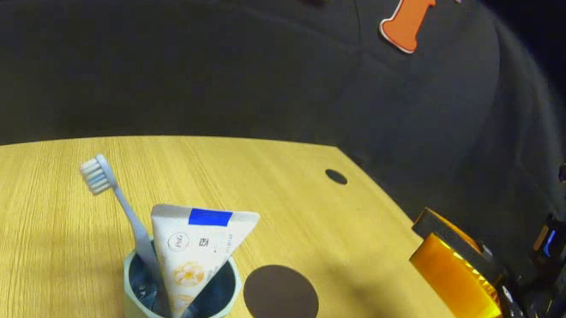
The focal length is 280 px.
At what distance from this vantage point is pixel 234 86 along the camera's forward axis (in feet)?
1.594

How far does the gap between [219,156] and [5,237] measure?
387mm

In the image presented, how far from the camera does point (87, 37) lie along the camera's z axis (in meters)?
0.292

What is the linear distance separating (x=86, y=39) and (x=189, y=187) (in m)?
0.310

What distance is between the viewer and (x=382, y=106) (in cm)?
71.6

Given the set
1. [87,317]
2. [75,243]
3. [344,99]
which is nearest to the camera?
[87,317]

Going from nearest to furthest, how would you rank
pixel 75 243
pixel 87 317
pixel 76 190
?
pixel 87 317 < pixel 75 243 < pixel 76 190

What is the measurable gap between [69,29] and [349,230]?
572 mm

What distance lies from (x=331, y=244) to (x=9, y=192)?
1.665 ft

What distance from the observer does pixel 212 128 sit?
0.526 meters

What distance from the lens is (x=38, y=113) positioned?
30.7 cm

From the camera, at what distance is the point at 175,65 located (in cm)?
40.2

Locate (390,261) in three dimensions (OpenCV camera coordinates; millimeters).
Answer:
(209, 185, 442)

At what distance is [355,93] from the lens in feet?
2.103

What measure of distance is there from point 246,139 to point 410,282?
0.459m

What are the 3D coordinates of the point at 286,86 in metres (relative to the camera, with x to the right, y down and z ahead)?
(0.018, -0.167, 0.545)

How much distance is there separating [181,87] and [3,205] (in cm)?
35.4

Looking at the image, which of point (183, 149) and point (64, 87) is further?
point (183, 149)

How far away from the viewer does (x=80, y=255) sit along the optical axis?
0.738 ft

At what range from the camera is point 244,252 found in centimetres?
32.7

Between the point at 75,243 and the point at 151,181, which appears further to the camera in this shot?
the point at 151,181

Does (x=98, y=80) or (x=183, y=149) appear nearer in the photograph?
(x=98, y=80)

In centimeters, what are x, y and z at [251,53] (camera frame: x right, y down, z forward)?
(-3.7, -21.3, 45.8)
